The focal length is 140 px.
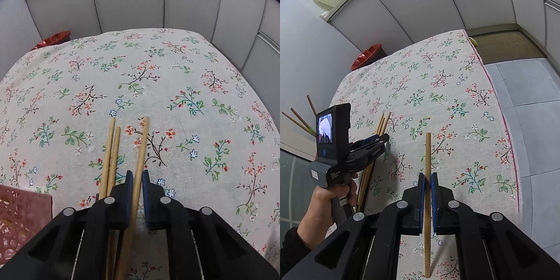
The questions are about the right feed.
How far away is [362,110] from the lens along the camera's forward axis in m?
0.41

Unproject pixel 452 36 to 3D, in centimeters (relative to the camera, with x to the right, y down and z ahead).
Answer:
(9.6, -32.9, 34.1)

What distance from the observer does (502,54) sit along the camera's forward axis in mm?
593

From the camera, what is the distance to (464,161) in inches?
7.94

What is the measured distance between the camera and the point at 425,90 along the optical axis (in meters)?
0.30

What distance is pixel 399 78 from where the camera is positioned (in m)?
0.37

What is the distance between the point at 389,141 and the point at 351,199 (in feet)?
0.49

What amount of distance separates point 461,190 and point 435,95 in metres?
0.20

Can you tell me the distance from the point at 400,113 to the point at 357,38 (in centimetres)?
95.2

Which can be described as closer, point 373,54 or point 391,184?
point 391,184

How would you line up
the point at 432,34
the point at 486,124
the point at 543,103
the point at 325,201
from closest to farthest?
the point at 325,201
the point at 486,124
the point at 543,103
the point at 432,34

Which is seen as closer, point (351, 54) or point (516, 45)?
point (516, 45)

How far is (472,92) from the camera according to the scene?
240 millimetres

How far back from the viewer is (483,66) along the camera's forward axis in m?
0.26

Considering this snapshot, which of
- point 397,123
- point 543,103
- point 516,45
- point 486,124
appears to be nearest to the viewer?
point 486,124

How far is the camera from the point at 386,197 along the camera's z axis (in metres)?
0.25

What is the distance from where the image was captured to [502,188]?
157 mm

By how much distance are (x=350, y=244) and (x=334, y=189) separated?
141 mm

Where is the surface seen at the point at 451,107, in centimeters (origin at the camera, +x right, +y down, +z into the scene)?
(5.8, -6.1, 25.3)

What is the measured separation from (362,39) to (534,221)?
1.43m

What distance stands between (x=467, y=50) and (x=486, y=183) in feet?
1.04

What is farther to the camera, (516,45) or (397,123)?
(516,45)

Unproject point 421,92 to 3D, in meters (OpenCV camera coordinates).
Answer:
(0.001, -0.107, 0.306)
